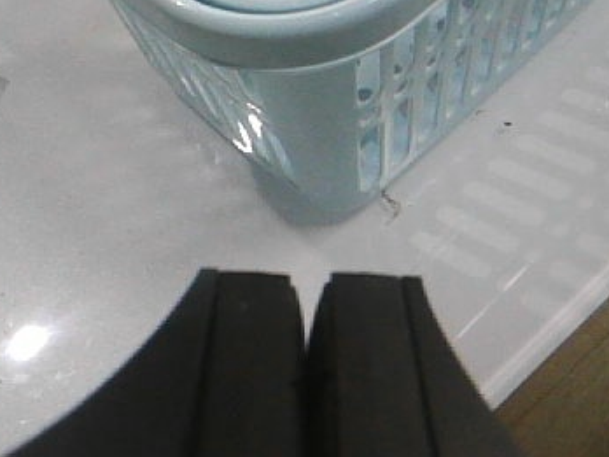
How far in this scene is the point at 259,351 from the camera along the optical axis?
0.322ft

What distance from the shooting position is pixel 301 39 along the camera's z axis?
0.826 feet

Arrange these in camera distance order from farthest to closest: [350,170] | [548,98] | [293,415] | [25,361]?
[548,98]
[25,361]
[350,170]
[293,415]

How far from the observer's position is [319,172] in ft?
1.238

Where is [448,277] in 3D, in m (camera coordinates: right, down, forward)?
(0.068, 0.023, 0.407)

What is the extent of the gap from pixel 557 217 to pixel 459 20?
0.120 meters

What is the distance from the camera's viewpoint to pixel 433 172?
1.420 ft

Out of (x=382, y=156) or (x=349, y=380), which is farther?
(x=382, y=156)

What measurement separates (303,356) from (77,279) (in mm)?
351

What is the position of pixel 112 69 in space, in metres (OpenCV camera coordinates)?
(-0.111, -0.092, 0.493)

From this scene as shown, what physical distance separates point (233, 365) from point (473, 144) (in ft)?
1.180

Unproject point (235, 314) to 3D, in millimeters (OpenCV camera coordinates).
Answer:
(-8, 10, 105)

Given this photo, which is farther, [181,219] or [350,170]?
[181,219]

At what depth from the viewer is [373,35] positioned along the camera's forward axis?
0.849 ft

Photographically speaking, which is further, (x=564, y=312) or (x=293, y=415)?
(x=564, y=312)

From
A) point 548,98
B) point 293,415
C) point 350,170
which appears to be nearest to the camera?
point 293,415

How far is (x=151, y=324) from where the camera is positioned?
41.6cm

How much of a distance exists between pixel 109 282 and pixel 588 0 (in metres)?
0.294

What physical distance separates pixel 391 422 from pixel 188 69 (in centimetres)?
33.1

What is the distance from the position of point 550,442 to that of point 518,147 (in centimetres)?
74.3

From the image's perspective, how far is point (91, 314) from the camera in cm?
42.3

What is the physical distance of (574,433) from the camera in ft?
3.564

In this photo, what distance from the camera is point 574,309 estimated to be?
1.291 ft
